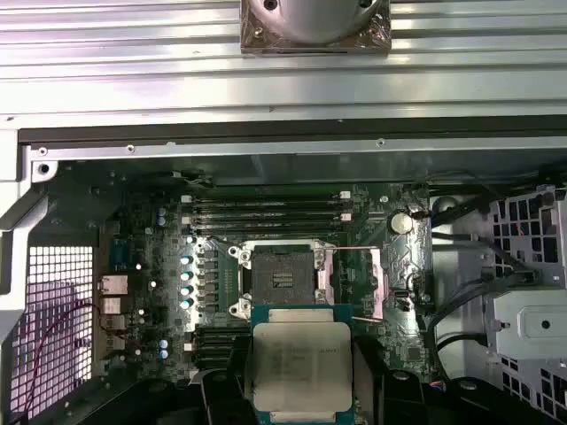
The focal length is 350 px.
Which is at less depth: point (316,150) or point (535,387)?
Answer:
Looks like point (316,150).
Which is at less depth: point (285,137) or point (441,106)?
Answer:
Looks like point (285,137).
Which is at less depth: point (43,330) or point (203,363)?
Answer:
Looks like point (43,330).
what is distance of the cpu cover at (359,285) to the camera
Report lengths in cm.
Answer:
That's 33.3 centimetres.
